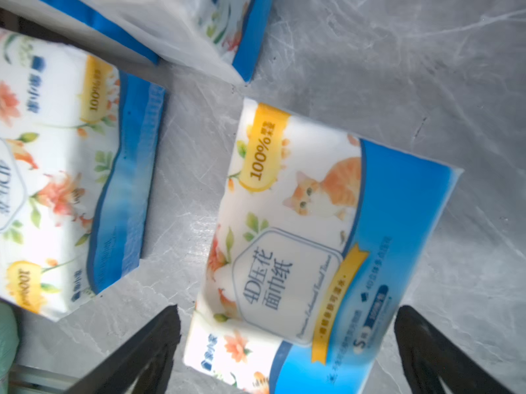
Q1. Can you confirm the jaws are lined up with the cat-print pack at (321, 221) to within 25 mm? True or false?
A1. False

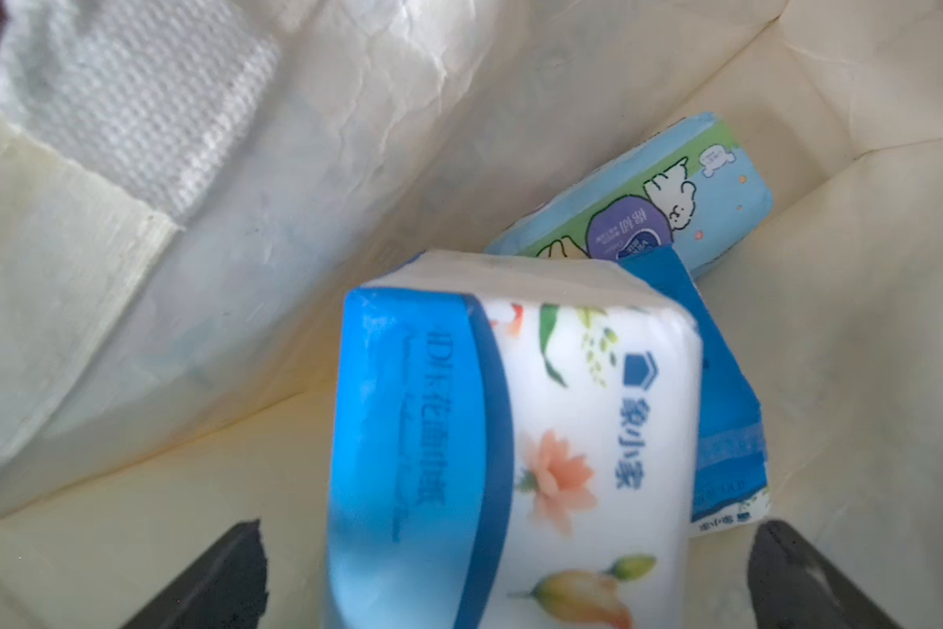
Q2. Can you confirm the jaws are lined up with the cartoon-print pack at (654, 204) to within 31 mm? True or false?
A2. False

